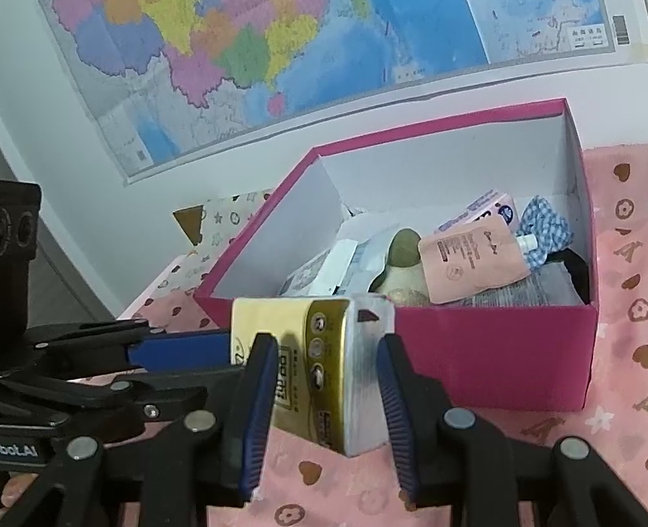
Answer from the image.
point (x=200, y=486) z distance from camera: 6.6 cm
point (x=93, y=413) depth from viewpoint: 10.5 cm
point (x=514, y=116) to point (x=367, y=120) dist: 18.0 cm
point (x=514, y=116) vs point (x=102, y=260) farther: point (x=102, y=260)
